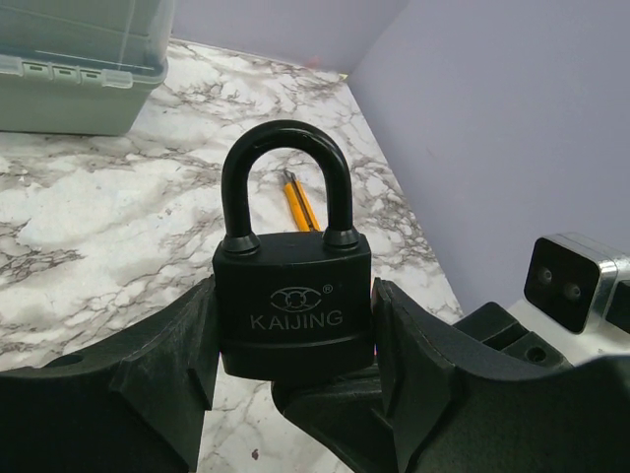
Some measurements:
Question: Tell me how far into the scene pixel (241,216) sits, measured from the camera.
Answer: Approx. 4.9 inches

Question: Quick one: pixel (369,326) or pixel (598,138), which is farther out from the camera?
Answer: Pixel (598,138)

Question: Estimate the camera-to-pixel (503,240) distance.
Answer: Approx. 25.4 inches

